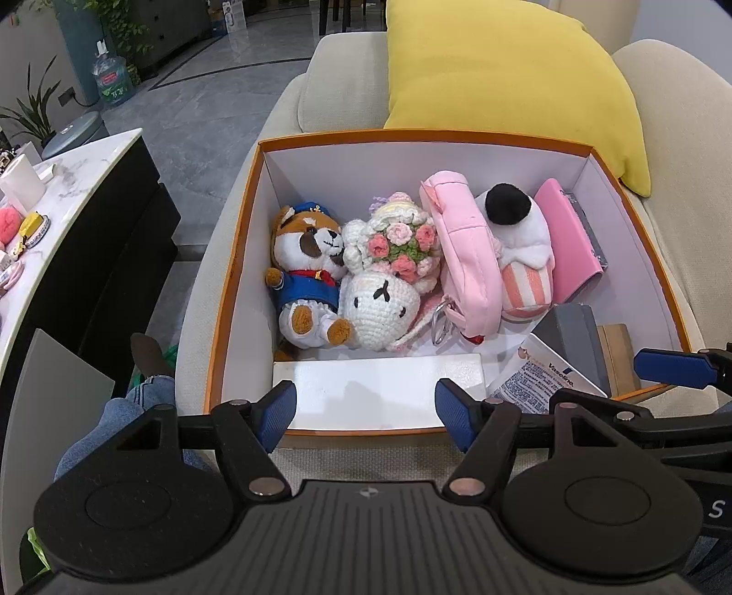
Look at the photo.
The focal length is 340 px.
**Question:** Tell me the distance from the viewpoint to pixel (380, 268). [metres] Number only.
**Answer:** 0.286

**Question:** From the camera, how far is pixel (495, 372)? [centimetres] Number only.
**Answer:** 28.0

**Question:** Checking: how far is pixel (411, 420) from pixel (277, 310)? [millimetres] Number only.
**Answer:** 150

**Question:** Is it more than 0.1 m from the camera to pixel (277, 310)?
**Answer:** Yes

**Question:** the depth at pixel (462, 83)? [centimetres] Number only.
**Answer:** 37.3

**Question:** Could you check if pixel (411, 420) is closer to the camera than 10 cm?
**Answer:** No

